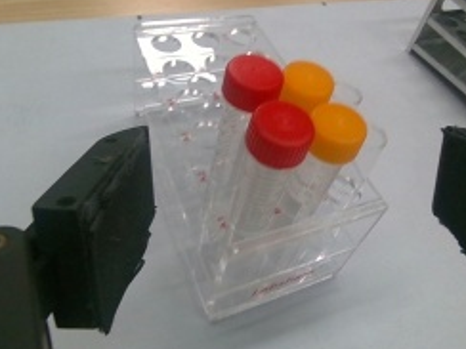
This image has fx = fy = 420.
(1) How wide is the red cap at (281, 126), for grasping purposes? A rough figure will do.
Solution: About 2 cm.
